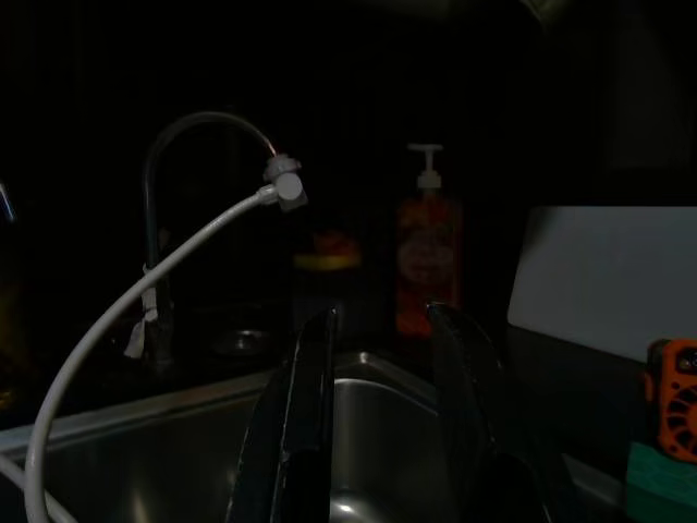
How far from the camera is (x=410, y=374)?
55.9cm

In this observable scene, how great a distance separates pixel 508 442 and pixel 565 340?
648 millimetres

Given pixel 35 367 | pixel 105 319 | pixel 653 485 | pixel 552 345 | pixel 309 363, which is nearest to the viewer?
pixel 309 363

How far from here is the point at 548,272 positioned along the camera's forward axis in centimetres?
66.6

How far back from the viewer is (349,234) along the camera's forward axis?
2.181 ft

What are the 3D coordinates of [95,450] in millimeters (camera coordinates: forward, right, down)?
(454, -267, 211)

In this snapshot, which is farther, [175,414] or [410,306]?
[410,306]

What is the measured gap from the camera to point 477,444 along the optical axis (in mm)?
67

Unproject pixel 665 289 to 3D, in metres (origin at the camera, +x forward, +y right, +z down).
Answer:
(0.546, 0.400, 0.049)

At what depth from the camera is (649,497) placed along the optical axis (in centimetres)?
28.9

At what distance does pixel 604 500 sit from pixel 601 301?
0.334 metres

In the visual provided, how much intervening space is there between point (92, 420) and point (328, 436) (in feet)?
1.656

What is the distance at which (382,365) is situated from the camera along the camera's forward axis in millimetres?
601

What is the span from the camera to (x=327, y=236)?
63.0 cm

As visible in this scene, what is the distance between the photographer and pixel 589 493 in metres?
0.344

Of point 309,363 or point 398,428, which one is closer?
point 309,363

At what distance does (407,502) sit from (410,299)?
26.3 cm

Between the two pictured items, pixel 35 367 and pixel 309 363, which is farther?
pixel 35 367

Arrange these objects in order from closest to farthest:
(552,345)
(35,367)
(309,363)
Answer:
(309,363) < (35,367) < (552,345)

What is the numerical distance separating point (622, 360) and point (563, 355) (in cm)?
7.0

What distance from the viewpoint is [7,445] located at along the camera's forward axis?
42.1 cm

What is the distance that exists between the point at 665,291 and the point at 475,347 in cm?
59.7

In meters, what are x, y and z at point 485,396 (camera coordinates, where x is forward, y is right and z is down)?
(0.071, 0.022, 0.024)
